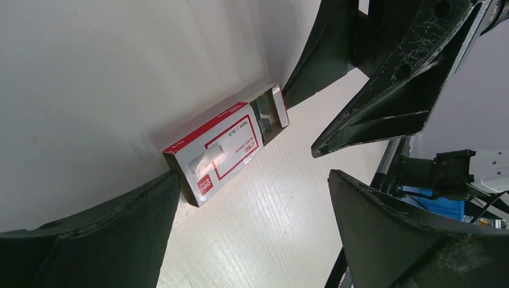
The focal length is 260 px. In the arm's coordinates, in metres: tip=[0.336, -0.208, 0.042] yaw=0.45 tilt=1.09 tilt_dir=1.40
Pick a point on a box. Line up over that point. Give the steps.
Box: pixel (232, 130)
Spot straight below the gripper: (222, 171)
Gap right in the picture ≈ 0.009 m
Gap up in the picture ≈ 0.026 m
Picture right, in the arm's axes = (cos(yaw), sin(yaw)) = (cos(0.45), sin(0.45)) = (0.900, 0.435)
Picture up, in the arm's axes = (-sin(yaw), cos(yaw)) = (-0.435, 0.900)
Move = gap right × picture right + gap up × picture up = 0.009 × (0.900, 0.435) + 0.026 × (-0.435, 0.900) = (-0.003, 0.027) m
Goal = tip + move = (0.336, -0.208) + (-0.003, 0.027) = (0.333, -0.181) m
Distance to move = √((-0.003)² + 0.027²) = 0.027 m
Lined up before the move (within 0.02 m)? 0.027 ≥ 0.02, so no
